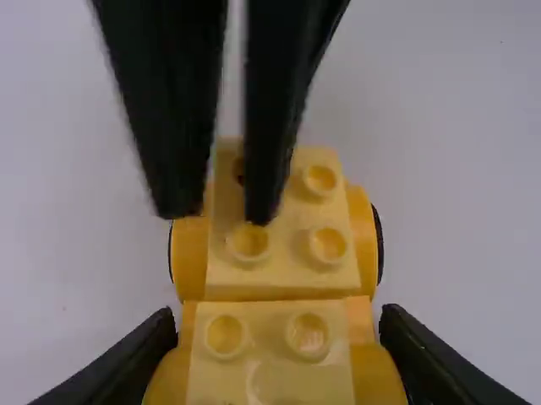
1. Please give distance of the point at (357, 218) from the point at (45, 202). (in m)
about 0.129 meters
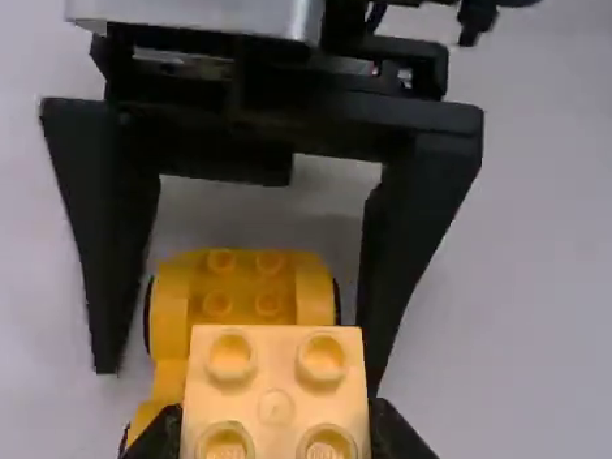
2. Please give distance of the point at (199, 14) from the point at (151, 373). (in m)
about 0.123 meters
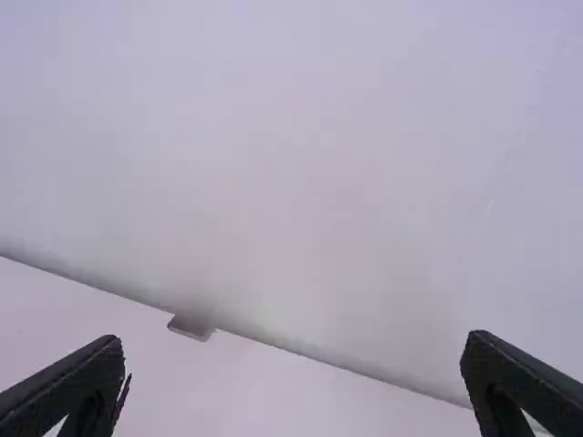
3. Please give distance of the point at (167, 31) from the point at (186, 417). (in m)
about 0.444 meters
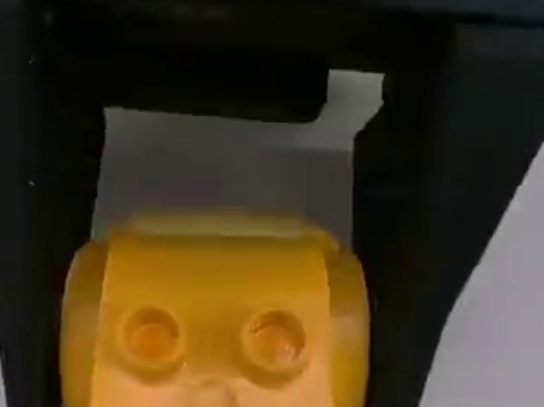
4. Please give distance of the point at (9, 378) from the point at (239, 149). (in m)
about 0.085 meters
